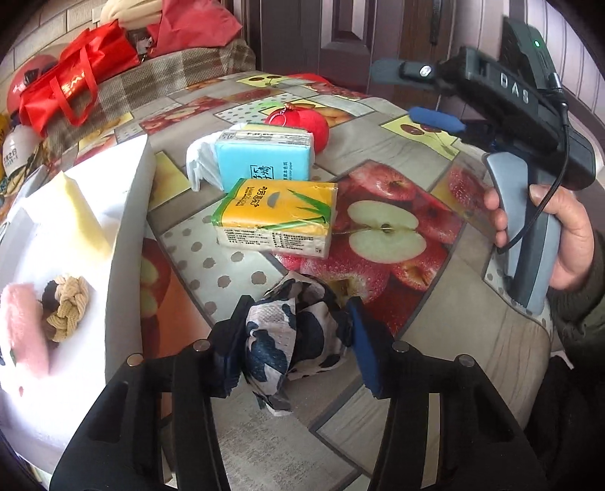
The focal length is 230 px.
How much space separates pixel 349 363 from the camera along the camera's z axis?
11.0 cm

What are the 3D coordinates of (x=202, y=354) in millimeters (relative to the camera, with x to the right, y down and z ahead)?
(-34, 37, 70)

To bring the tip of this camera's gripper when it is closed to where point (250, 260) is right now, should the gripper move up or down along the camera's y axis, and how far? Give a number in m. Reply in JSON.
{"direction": "up", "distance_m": 0.026}

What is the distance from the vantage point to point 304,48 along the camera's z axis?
655 mm

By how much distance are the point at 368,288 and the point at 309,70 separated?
3.027 feet

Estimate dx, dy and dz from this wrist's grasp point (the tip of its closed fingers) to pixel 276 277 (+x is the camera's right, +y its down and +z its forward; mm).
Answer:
(-14, -16, 11)

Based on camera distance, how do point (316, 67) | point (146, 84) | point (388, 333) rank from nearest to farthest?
point (388, 333)
point (146, 84)
point (316, 67)

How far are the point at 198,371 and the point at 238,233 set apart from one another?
3.63 inches

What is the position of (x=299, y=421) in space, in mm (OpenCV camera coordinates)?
(0, 86, 91)

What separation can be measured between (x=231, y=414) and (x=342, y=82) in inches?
35.47

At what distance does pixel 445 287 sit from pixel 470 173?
19.8 centimetres

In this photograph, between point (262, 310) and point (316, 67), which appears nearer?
point (262, 310)

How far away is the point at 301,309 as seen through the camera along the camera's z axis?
99mm

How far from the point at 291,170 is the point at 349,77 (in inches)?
28.80

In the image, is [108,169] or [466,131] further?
[108,169]

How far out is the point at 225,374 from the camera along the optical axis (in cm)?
6.7

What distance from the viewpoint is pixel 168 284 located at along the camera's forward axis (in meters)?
0.135

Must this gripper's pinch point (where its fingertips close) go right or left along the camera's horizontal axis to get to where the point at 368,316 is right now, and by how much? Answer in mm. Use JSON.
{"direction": "right", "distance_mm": 31}

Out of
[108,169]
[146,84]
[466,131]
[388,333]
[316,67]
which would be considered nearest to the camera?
[388,333]

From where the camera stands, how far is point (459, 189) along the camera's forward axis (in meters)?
0.209

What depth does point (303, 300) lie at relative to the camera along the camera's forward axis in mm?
104

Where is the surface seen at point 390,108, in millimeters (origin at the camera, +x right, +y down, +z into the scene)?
(168, -255, 350)

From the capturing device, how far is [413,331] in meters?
0.120

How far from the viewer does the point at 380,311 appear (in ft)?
0.423

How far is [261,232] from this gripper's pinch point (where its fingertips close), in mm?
49

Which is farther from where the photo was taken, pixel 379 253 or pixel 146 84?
pixel 146 84

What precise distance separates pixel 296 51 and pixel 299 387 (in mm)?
1008
